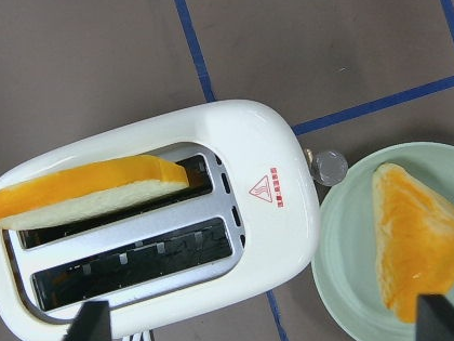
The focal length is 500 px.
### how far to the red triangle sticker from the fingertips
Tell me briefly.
15.6 cm, roughly.

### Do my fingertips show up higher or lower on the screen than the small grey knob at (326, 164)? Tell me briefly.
In the photo, the fingertips appear lower than the small grey knob at (326, 164).

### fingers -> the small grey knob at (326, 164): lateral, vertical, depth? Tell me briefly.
Roughly 5.7 cm right, 1.6 cm up and 17.8 cm forward.

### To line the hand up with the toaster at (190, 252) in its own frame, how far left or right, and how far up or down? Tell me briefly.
Move 3.4 cm left and 4.2 cm down.

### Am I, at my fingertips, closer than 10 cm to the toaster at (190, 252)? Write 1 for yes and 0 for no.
0

